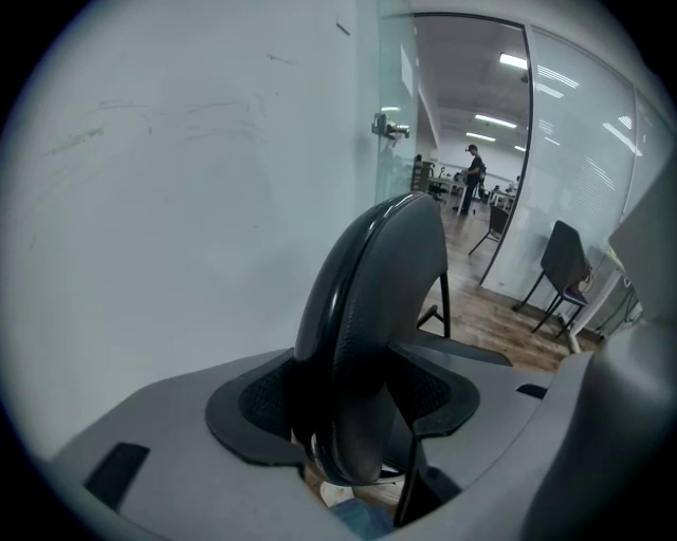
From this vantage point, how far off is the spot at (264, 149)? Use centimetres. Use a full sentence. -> The range from the camera to the spot at (264, 149) is 28.7 centimetres.
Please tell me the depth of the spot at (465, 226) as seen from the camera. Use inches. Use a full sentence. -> From the lens, the spot at (465, 226) is about 100.2 inches away.
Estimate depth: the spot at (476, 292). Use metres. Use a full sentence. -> Relative to the camera, the spot at (476, 292) sits at a depth of 1.163 metres.
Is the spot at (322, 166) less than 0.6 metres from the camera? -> yes
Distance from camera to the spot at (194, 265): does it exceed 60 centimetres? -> no
